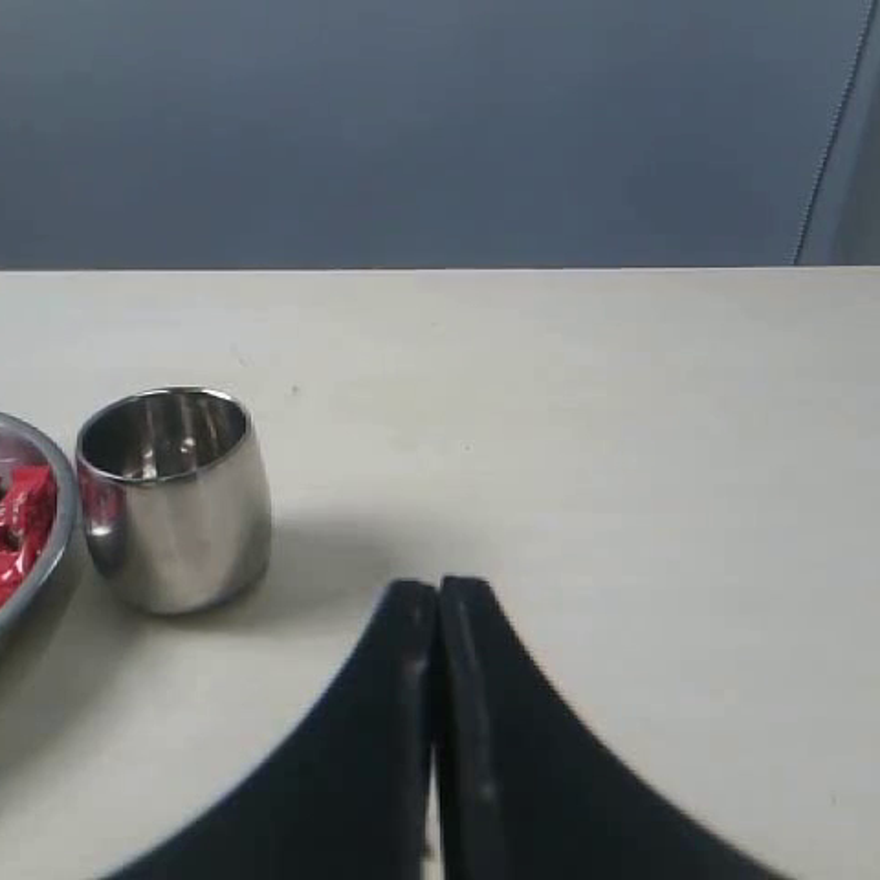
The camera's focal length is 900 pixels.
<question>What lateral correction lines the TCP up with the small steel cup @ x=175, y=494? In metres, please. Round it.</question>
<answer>left by 0.10</answer>
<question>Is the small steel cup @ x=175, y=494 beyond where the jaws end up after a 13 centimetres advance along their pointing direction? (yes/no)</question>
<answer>Yes</answer>
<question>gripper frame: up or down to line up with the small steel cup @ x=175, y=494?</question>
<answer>down</answer>
